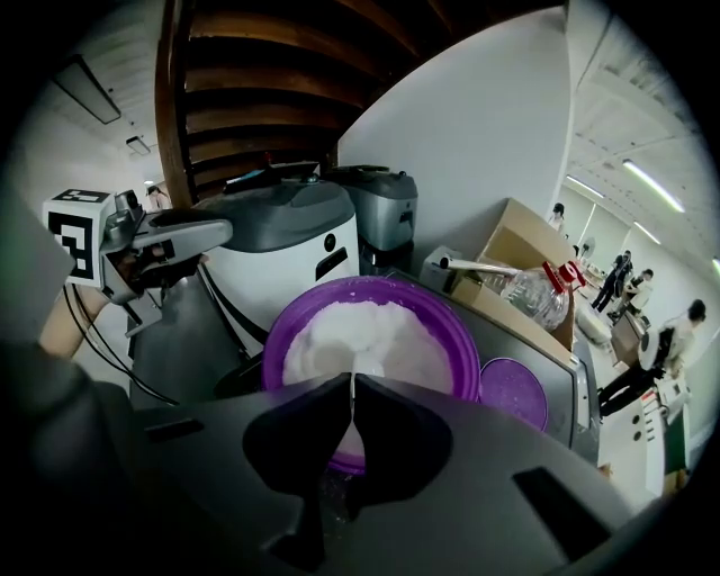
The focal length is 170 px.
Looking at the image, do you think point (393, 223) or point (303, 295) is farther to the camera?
point (393, 223)

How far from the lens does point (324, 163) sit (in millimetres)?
1456

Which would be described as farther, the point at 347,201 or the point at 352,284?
the point at 347,201

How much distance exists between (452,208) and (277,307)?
3.971ft

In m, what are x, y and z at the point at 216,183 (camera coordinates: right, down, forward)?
(-1.143, -0.889, 1.017)

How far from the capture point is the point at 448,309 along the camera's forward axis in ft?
0.500

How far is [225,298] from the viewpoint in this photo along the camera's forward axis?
17.41 inches

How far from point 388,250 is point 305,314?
2.850ft

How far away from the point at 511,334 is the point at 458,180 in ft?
3.438

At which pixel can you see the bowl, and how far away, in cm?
(370, 332), 17.8 cm

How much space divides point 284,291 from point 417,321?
0.348 metres

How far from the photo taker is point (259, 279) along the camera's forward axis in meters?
0.371

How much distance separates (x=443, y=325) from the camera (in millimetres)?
153

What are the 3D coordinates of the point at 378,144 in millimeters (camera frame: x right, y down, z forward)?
(178, -1162, 1083)

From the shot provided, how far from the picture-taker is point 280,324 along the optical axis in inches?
5.53

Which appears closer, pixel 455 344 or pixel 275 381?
pixel 275 381

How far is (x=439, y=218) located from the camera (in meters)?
1.099

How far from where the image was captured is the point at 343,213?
0.491 metres

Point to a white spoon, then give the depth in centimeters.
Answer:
(336, 363), 15.1 centimeters
